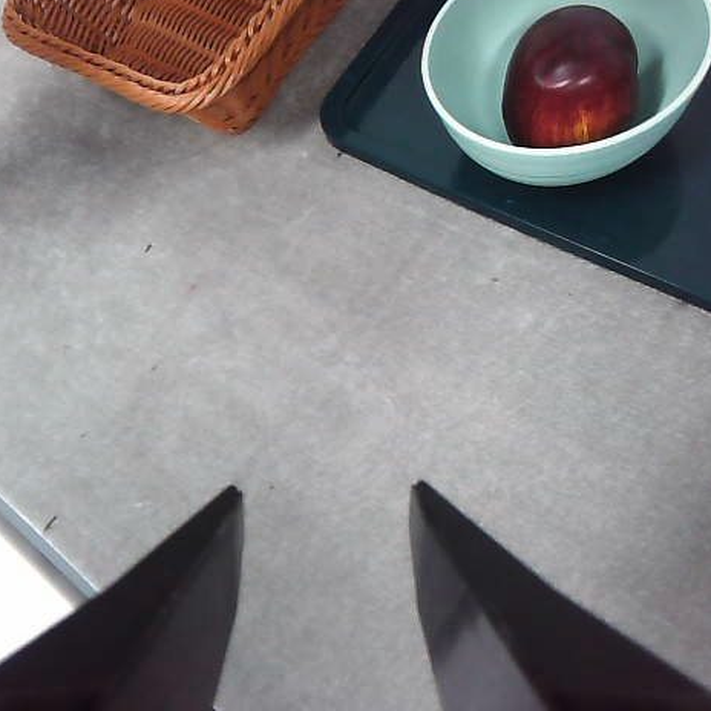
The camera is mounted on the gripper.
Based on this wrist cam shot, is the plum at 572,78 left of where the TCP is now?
No.
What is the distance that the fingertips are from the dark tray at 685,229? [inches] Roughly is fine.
10 inches away.
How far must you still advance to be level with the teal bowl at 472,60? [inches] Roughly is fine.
About 11 inches along the axis.
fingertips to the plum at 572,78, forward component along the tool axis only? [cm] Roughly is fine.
21 centimetres along the approach axis.
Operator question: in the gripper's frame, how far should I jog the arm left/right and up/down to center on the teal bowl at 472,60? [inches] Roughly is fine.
Go 3 inches right and 3 inches up.
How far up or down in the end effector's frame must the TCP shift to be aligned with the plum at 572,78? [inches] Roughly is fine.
The gripper should go 3 inches up.
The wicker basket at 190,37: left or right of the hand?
Left.
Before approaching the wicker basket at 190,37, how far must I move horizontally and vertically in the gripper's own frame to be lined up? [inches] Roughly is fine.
Go 3 inches left and 4 inches up.
